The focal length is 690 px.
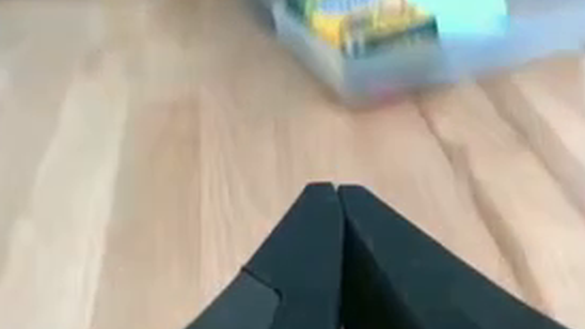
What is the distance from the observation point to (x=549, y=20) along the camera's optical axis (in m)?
0.486

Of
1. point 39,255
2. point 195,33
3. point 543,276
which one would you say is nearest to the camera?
point 543,276

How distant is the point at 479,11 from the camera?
0.503 metres

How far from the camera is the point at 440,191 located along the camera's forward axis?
369 millimetres

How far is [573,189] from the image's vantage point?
366mm

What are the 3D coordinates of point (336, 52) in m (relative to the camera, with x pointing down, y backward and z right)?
(-0.073, -0.442, 0.028)

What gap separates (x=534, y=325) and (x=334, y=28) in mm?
407

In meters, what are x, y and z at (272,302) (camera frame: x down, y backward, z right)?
(0.013, -0.070, -0.002)

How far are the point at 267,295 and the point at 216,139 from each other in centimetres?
35.5

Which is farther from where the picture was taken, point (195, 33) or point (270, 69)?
point (195, 33)

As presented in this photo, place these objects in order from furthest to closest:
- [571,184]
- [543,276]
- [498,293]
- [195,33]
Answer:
[195,33] > [571,184] > [543,276] > [498,293]

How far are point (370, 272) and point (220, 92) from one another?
0.401 m

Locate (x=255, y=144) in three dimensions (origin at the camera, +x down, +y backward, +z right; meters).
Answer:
(-0.013, -0.416, -0.023)

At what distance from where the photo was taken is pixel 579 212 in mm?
349

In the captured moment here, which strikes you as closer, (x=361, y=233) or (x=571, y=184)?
(x=361, y=233)

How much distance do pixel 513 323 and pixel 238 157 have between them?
0.344 metres

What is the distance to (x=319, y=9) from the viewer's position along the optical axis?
487 mm

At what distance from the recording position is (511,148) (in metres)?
0.399

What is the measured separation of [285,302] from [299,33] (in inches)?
16.55

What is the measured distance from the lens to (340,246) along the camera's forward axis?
0.277 ft

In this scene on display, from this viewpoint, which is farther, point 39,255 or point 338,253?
point 39,255

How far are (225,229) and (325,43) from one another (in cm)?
16.1

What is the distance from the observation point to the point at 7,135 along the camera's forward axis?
43.5 cm
